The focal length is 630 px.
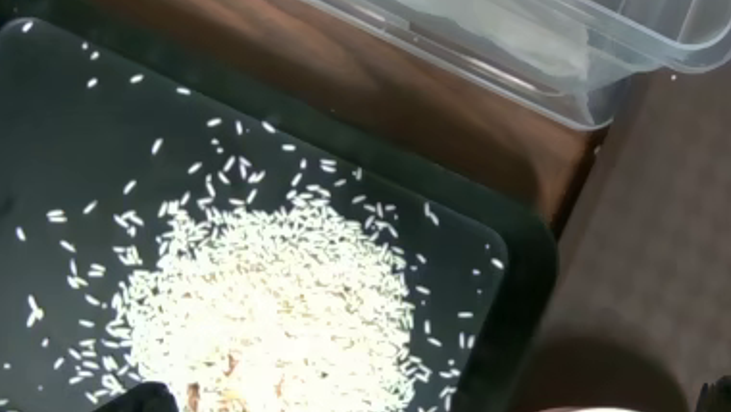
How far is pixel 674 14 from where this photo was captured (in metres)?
0.234

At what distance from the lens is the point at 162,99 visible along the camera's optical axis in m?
0.289

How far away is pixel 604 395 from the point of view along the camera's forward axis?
0.958 ft

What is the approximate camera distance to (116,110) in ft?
0.943

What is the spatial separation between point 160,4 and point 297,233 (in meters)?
0.121

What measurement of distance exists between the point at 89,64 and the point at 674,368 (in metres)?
0.309

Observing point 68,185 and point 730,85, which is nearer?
point 68,185

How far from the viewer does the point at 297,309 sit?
0.938 ft

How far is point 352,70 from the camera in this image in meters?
0.297

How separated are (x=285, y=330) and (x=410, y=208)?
0.078 meters

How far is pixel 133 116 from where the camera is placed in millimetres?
288

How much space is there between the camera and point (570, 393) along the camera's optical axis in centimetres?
29.1

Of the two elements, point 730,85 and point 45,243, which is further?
point 730,85

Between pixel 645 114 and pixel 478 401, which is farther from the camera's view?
pixel 645 114

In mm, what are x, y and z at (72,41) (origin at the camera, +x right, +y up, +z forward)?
(-128, 73, 288)

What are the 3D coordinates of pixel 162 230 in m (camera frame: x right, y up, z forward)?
(-0.088, -0.010, 0.285)

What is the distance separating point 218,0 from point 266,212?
0.329 feet

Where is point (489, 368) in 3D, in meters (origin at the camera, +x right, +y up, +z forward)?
(0.057, -0.074, 0.281)

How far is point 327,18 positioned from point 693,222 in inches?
8.17

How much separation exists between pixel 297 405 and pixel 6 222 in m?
0.146

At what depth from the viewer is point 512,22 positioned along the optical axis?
0.838 ft
